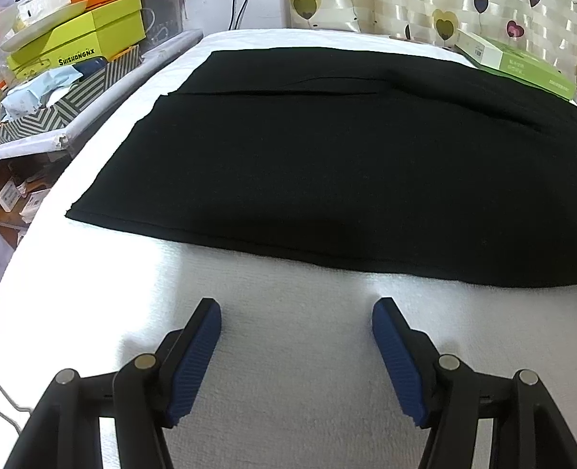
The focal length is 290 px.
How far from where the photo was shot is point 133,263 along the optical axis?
0.449ft

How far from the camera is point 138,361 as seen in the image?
0.237 ft

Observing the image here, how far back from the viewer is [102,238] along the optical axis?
147 millimetres

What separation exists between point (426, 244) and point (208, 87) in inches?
9.28

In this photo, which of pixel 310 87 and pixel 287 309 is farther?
pixel 310 87

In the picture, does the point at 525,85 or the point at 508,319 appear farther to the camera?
the point at 525,85

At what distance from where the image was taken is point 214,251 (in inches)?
5.55

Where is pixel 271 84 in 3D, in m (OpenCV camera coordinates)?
(-0.016, -0.135, 0.239)

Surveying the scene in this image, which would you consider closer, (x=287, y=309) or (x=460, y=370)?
(x=460, y=370)

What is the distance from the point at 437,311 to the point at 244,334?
0.086 m

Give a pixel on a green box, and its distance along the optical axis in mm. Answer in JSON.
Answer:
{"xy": [519, 66], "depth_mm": 315}

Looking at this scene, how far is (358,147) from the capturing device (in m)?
0.180

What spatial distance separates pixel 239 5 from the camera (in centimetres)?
50.8

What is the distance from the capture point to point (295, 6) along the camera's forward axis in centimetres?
43.0

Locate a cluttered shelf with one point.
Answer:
(37, 57)

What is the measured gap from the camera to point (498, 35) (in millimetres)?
415

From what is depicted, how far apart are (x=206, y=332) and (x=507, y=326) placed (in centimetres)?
13.5

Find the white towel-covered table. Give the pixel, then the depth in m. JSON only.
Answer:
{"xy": [290, 376], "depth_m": 0.104}

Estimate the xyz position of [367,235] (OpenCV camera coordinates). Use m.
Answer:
(0.038, 0.001, 0.138)

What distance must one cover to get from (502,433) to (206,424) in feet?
0.329
